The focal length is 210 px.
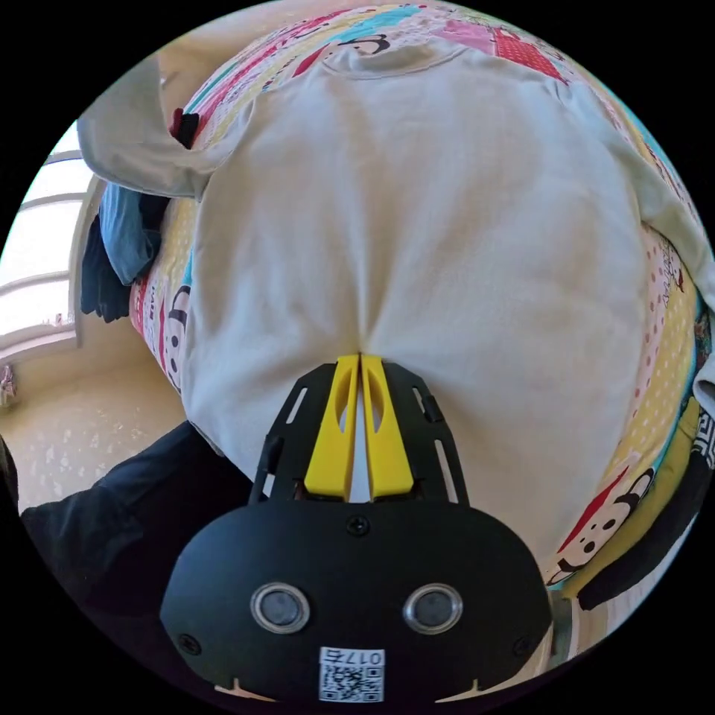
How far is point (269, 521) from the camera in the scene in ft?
0.142

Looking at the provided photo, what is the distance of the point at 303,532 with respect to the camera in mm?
42

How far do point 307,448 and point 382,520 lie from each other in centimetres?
3.6

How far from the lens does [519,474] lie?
0.338 feet

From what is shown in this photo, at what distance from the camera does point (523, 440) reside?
10.0 cm

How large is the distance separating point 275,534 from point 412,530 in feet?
0.116

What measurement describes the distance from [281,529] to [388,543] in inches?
1.09

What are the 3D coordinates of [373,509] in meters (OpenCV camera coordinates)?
(0.005, 0.039, 0.048)

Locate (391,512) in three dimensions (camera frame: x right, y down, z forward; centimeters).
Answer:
(1.0, 4.0, 4.6)

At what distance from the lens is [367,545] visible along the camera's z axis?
4.0 cm

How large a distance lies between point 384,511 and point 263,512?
33 mm

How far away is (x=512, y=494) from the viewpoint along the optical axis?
0.106 meters

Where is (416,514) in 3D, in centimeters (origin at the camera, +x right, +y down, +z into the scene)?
(1.6, 4.0, 4.6)

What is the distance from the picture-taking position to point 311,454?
68mm

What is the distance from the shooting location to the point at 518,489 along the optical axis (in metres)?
0.104

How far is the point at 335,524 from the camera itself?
1.73 inches
